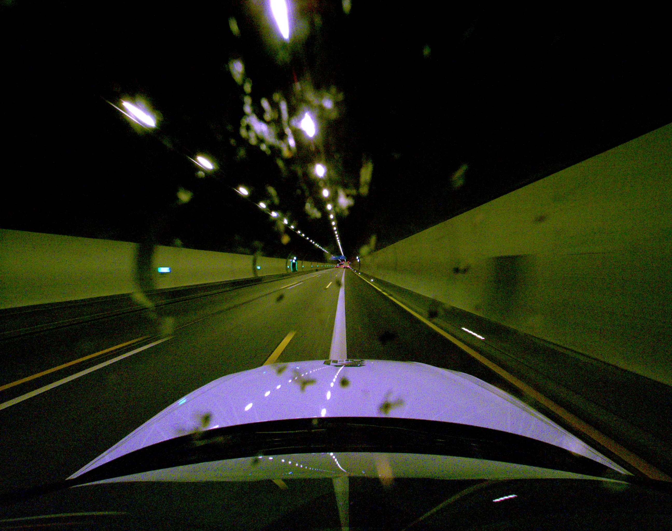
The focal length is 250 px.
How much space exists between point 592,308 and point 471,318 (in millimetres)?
2716

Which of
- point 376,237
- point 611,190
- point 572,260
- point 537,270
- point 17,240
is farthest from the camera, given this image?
point 376,237

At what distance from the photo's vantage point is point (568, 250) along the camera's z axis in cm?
437

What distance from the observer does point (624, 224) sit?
350 cm

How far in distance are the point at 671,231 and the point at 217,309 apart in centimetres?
1033

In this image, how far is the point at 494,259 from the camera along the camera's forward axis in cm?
652

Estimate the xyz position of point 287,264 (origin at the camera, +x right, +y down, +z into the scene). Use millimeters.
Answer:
(-12029, 141, 56510)

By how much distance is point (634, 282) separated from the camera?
3.35m

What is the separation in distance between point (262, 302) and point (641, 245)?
10.3 m

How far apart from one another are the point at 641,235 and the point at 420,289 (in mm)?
9023

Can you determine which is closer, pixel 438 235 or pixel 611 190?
pixel 611 190

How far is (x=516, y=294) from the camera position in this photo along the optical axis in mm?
5567

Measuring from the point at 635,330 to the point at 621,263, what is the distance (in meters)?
0.91

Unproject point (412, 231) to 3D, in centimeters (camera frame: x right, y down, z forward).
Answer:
(383, -171, 1340)

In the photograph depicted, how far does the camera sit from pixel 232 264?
29142 millimetres

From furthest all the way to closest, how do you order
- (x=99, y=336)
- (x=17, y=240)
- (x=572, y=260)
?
1. (x=17, y=240)
2. (x=99, y=336)
3. (x=572, y=260)

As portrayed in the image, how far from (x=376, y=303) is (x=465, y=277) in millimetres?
3335

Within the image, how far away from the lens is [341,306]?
370 inches

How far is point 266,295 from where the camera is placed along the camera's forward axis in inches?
509

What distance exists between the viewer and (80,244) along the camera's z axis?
1221 cm

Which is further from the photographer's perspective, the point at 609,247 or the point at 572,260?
the point at 572,260

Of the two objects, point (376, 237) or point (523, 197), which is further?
point (376, 237)

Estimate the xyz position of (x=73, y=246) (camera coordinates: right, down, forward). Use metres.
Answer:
(-12.65, -0.79, 11.89)
